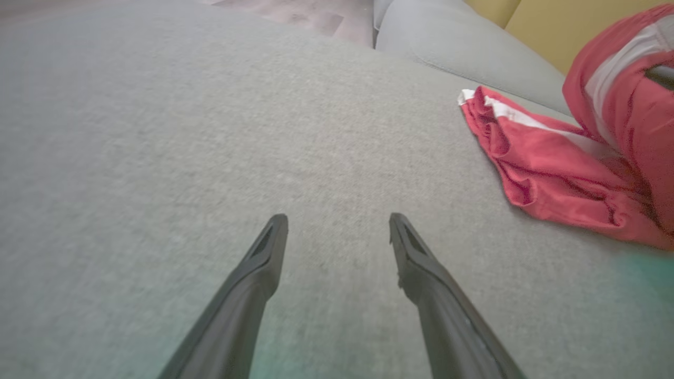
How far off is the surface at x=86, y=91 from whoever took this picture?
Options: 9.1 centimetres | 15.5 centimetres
15.5 centimetres
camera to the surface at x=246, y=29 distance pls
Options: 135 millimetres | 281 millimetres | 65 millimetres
281 millimetres
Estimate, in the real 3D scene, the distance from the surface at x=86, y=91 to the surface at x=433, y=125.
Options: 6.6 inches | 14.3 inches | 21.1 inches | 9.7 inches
9.7 inches
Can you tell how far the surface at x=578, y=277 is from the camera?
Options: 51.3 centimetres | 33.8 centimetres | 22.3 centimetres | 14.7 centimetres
14.7 centimetres
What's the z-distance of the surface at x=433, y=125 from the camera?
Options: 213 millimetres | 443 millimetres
213 millimetres
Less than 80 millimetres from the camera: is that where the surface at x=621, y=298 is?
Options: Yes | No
No
